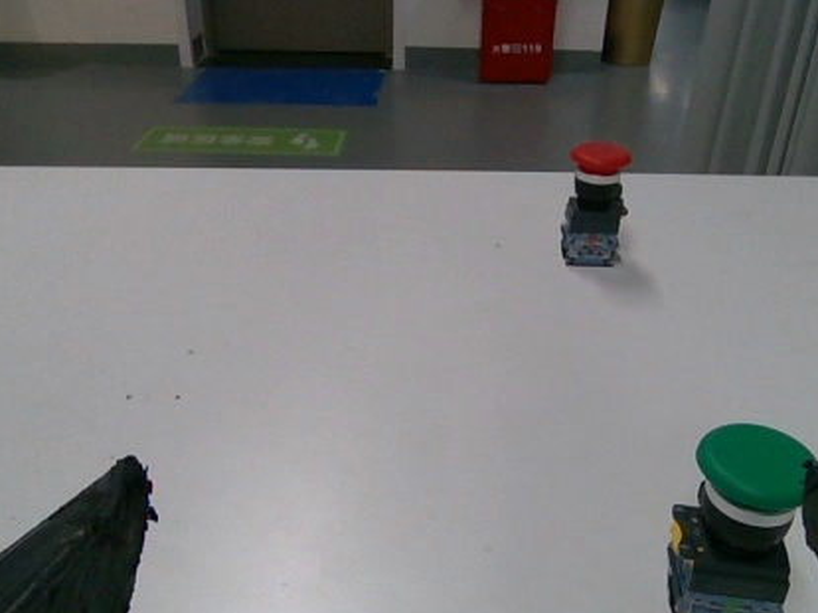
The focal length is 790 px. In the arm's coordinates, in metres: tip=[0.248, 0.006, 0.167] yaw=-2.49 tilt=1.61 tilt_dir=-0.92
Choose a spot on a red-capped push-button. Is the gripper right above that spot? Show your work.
Red-capped push-button: at (595, 206)
Spot straight below the gripper: below the picture
Error right in the picture ≈ 0.114 m
Error up in the picture ≈ 0.393 m
Picture right, in the arm's axes = (cos(yaw), sin(yaw)) = (cos(-2.49), sin(-2.49)) = (-0.795, -0.606)
Picture up, in the arm's axes = (-sin(yaw), cos(yaw)) = (0.606, -0.795)
Move = error right × picture right + error up × picture up = 0.114 × (-0.795, -0.606) + 0.393 × (0.606, -0.795) = (0.148, -0.382) m
New position = tip + move = (0.248, 0.006) + (0.148, -0.382) = (0.396, -0.376) m
Distance to move = √(0.148² + (-0.382)²) = 0.410 m
Lined up (within 0.02 m)? 0.410 ≥ 0.02, so no
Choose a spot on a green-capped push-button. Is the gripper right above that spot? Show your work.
Green-capped push-button: at (747, 532)
Spot straight below the gripper: below the picture
Error right in the picture ≈ 0.096 m
Error up in the picture ≈ 0.101 m
Picture right, in the arm's axes = (cos(yaw), sin(yaw)) = (cos(-2.49), sin(-2.49)) = (-0.795, -0.606)
Picture up, in the arm's axes = (-sin(yaw), cos(yaw)) = (0.606, -0.795)
Move = error right × picture right + error up × picture up = 0.096 × (-0.795, -0.606) + 0.101 × (0.606, -0.795) = (-0.015, -0.138) m
New position = tip + move = (0.248, 0.006) + (-0.015, -0.138) = (0.233, -0.132) m
Distance to move = √((-0.015)² + (-0.138)²) = 0.139 m
Lined up (within 0.02 m)? 0.139 ≥ 0.02, so no
